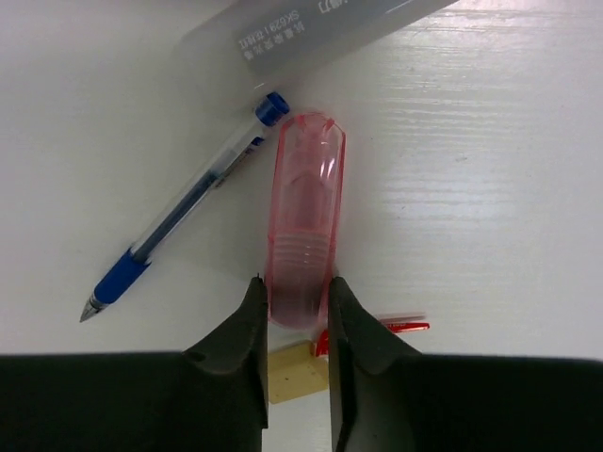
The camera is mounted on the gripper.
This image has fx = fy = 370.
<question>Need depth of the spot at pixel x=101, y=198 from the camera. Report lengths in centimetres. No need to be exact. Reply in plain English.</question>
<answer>The distance between the lens and the spot at pixel x=101, y=198 is 14 centimeters.</answer>
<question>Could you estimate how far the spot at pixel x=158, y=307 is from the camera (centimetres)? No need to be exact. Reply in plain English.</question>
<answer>In camera coordinates, the spot at pixel x=158, y=307 has a depth of 17 centimeters.</answer>
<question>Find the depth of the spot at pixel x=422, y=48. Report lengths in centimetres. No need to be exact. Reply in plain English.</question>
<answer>The spot at pixel x=422, y=48 is at a depth of 10 centimeters.</answer>
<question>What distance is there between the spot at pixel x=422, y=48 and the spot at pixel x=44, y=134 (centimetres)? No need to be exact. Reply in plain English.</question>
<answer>A straight line from the spot at pixel x=422, y=48 to the spot at pixel x=44, y=134 would be 13 centimeters long.</answer>
